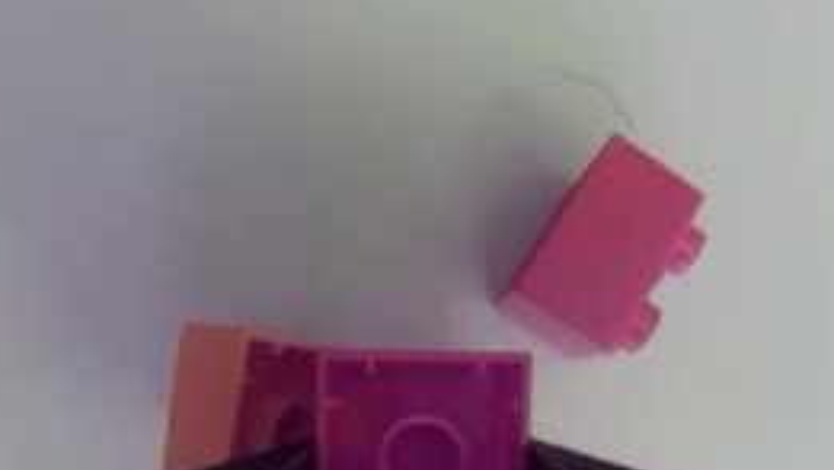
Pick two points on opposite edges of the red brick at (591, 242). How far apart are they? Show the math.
Actual span ~ 2.0 cm
Edges: (554, 218), (657, 287)
Span in pixels = sqrt((657 - 554)**2 + (287 - 218)**2) = 124 px
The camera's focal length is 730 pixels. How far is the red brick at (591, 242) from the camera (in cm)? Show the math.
Depth = focal length * actual span / span in pixels = 730 * 2.0 / 124 = 11.8 cm
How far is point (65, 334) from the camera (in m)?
0.141
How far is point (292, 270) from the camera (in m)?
0.144
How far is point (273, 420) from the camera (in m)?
0.113
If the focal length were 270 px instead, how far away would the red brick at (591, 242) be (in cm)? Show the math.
Depth = focal length * actual span / span in pixels = 270 * 2.0 / 124 = 4.4 cm
